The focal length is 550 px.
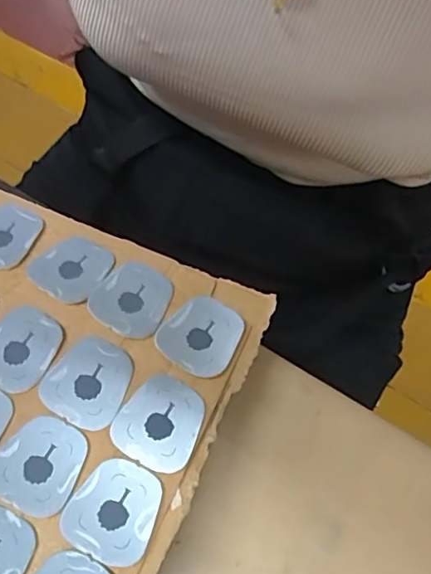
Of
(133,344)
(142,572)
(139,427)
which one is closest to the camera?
(142,572)

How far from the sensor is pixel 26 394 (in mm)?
222

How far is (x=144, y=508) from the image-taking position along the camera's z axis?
7.86 inches

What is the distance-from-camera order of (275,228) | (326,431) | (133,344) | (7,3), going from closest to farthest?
(133,344), (326,431), (275,228), (7,3)

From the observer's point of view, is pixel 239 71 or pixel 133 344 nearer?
pixel 133 344

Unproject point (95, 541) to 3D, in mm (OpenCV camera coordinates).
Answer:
(-45, 95, 190)

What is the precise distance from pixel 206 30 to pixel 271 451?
189 millimetres

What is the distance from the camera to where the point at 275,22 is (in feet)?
0.787

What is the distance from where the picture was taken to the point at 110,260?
0.886 ft

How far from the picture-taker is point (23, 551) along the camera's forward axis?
185 millimetres

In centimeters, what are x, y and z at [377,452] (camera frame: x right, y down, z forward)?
(7.7, 8.0, 26.1)

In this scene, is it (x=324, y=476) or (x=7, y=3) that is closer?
(x=324, y=476)

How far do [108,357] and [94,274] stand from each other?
0.153ft

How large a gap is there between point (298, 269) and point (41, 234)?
0.647 ft

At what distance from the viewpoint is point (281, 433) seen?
26.7 centimetres

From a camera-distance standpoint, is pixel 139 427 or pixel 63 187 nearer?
pixel 139 427

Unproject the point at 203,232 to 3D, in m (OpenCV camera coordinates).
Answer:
(-0.010, -0.037, 0.408)

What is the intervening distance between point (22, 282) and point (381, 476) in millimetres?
193

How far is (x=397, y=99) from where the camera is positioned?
0.833 feet

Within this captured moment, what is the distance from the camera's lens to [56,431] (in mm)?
213

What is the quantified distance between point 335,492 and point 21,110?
137.5 centimetres

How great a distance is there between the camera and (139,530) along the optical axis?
19.5 centimetres

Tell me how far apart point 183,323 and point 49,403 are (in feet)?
0.232
